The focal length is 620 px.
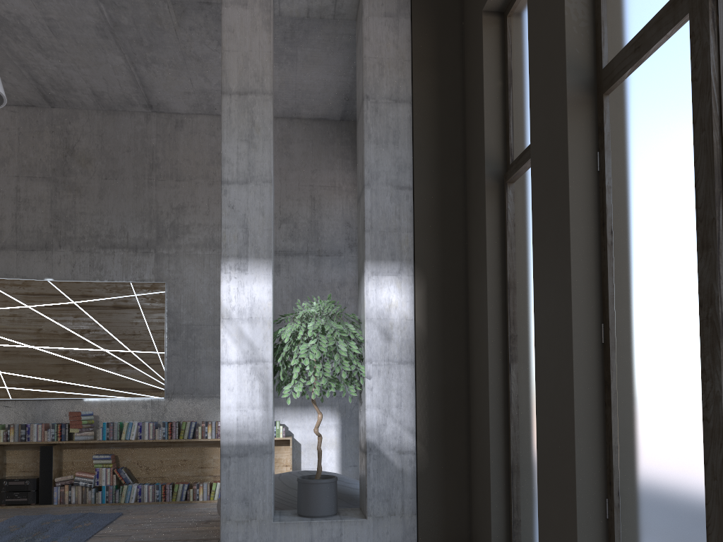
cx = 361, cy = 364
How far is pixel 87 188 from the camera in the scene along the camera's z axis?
810 cm

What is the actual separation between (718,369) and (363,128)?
3628 mm

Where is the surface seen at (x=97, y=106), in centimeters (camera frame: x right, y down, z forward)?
(-344, -336, 808)

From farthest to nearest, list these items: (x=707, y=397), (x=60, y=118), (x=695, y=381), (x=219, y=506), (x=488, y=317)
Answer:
(x=60, y=118)
(x=219, y=506)
(x=488, y=317)
(x=695, y=381)
(x=707, y=397)

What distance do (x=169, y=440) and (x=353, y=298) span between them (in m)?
3.03

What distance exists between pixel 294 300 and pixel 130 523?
3.46 metres

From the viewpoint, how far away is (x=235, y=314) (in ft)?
16.0

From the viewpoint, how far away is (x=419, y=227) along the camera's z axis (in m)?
5.09

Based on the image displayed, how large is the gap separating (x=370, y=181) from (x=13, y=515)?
554cm

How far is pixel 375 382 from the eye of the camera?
16.4 feet

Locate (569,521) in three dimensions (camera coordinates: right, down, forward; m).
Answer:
(1.10, 0.83, 3.27)

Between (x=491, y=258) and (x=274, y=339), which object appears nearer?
(x=491, y=258)

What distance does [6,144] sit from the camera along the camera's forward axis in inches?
315

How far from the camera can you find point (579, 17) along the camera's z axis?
3.31 m

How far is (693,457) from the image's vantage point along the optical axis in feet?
8.45

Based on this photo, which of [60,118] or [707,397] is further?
[60,118]

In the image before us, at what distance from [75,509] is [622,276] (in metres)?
6.78

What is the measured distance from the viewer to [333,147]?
8.51 m

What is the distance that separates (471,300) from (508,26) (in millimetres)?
2069

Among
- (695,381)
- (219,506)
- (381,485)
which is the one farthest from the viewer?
(219,506)

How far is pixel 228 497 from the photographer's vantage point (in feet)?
15.8

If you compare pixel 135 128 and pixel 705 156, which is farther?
pixel 135 128

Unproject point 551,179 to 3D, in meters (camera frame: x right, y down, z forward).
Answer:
(1.07, -1.04, 3.47)
